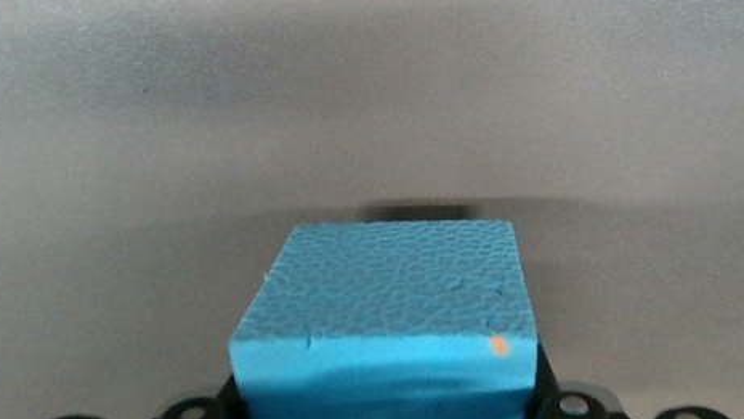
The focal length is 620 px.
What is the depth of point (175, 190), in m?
0.19
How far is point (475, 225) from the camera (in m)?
0.16
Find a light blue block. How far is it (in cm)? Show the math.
Location: (385, 339)
Opposite edges: (231, 360), (536, 360)
Size in pixels = 536 − 231 = 305 px
Physical size ≈ 5.7 cm
Depth = focal length × physical size ÷ size in pixels = 620 × 5.7 ÷ 305 = 11.6 cm
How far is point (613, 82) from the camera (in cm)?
18.0
